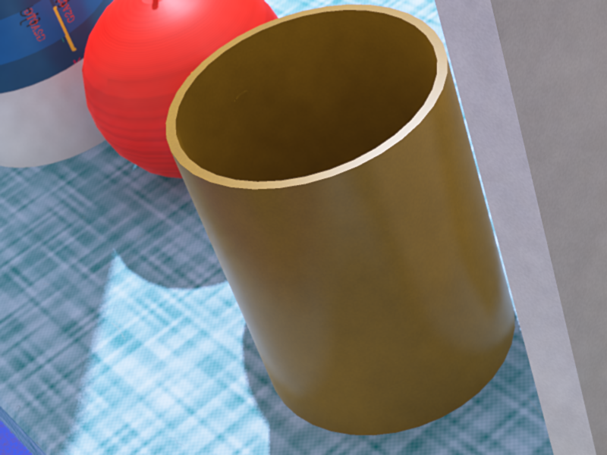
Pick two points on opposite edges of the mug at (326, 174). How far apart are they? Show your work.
Actual size ≈ 13.6 cm
Edges: (285, 16), (395, 432)
Apparent size = √((395 − 285)² + (432 − 16)²) = 430 px
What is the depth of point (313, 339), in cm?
44.2
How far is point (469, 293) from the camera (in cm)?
44.8
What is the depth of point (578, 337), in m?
0.382
